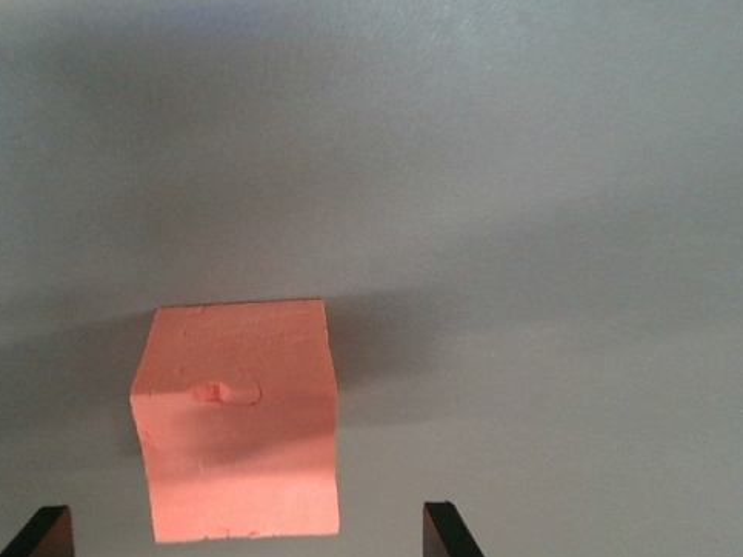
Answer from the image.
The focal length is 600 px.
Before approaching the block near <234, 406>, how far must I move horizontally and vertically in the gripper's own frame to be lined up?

0.006 meters to the left; 0.024 meters up.

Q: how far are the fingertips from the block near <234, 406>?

0.033 meters.

